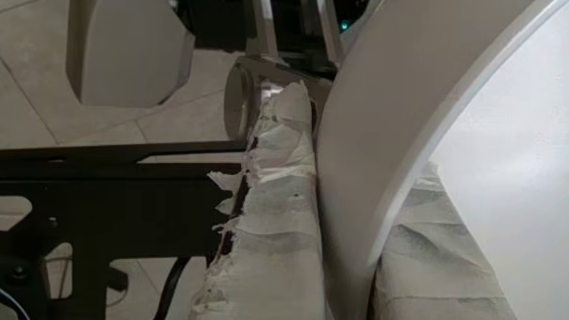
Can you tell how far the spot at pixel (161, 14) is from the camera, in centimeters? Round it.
91 cm
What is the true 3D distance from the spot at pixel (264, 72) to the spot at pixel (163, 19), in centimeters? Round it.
31 cm
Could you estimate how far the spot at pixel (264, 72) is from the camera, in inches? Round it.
27 in
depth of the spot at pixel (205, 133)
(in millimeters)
1385 mm
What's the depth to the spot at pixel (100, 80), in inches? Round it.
38 in
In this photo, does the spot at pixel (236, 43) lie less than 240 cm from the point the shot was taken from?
yep
